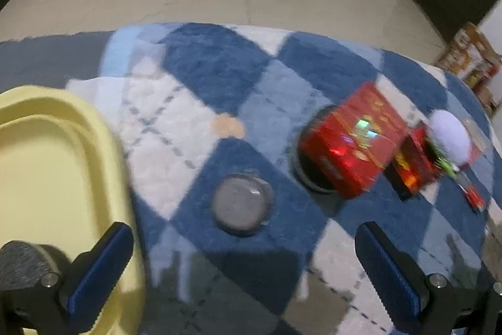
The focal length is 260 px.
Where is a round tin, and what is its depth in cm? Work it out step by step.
Pixel: (242, 205)
Edges: (225, 231), (258, 176)
Apparent size = √((258 - 225)² + (231 - 176)²) = 64 px
Real size ≈ 4.7 cm
Distance = focal length × real size / apparent size = 260 × 4.7 / 64 = 19.1 cm
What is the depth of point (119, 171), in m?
0.17
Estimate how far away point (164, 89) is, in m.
0.24
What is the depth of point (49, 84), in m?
0.22
